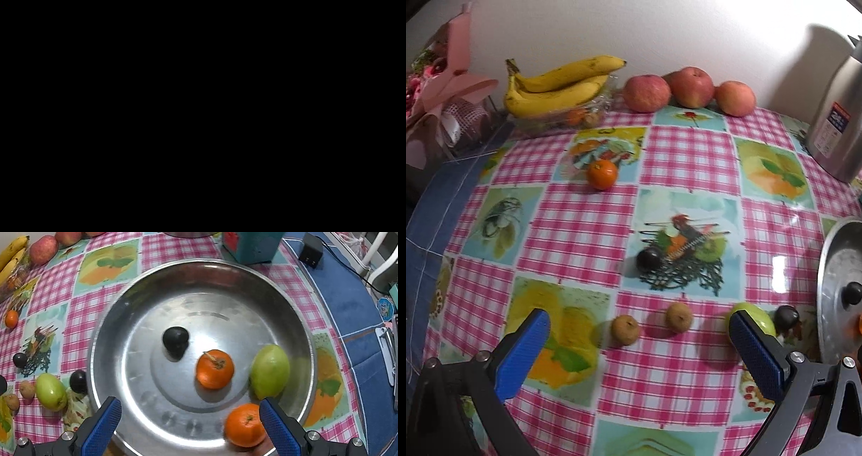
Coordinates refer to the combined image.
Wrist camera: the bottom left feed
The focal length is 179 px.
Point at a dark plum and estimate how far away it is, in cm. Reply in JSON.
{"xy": [175, 339], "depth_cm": 17.5}
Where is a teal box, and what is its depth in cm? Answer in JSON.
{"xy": [254, 233], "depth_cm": 18.2}
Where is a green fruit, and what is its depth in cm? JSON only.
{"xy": [270, 372], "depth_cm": 14.6}
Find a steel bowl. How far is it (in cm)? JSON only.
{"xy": [143, 312], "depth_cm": 20.8}
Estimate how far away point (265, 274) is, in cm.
23.5
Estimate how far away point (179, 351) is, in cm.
18.3
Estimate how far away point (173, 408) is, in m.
0.171
